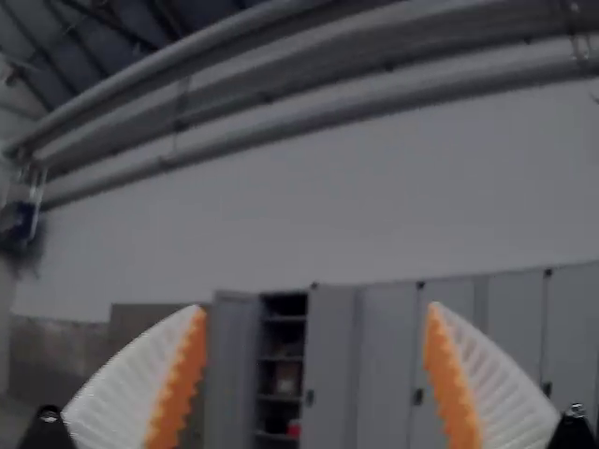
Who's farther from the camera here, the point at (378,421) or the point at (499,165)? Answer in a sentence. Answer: Between the point at (378,421) and the point at (499,165), the one lying at greater depth is the point at (499,165).
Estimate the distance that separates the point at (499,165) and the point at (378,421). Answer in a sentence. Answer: The 3D distance between the point at (499,165) and the point at (378,421) comes to 3 feet.
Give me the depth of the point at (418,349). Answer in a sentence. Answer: The point at (418,349) is at a depth of 4 feet.
